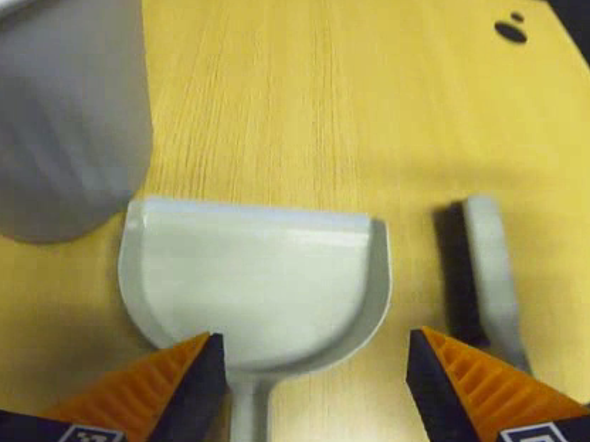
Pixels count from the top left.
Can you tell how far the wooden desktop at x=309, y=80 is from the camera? 0.472 meters, roughly.
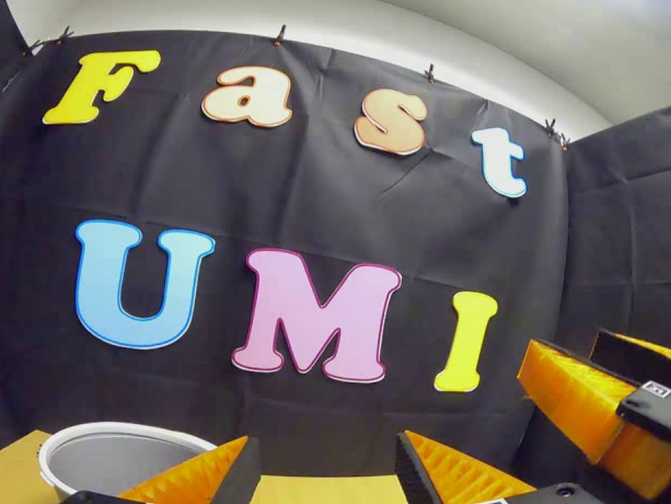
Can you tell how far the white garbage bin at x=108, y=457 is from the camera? 0.292 meters, roughly.
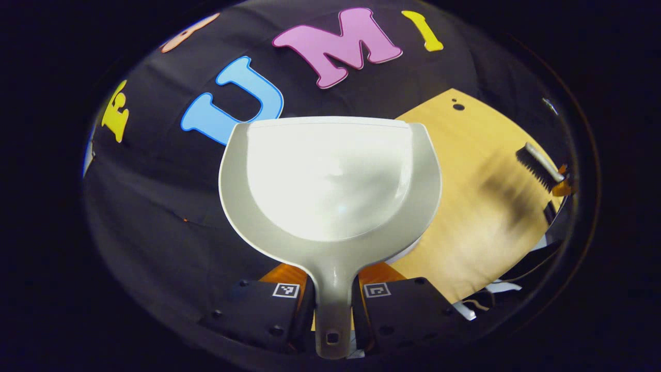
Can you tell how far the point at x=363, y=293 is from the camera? 0.073 meters, roughly.
